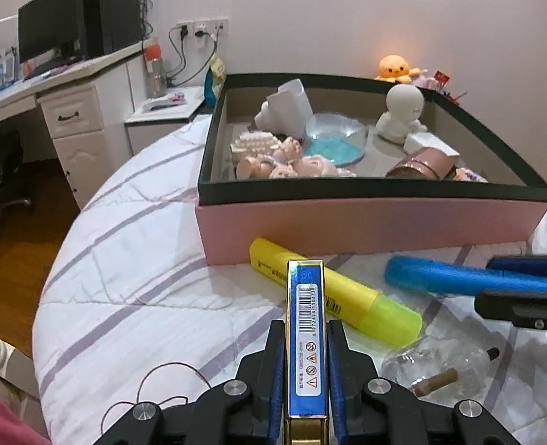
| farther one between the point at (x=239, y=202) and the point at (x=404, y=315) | point at (x=239, y=202) |
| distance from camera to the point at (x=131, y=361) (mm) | 128 |
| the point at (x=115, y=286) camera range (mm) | 163 |
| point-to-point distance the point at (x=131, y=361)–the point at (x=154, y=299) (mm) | 39 |
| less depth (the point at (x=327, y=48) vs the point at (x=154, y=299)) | point at (x=154, y=299) |
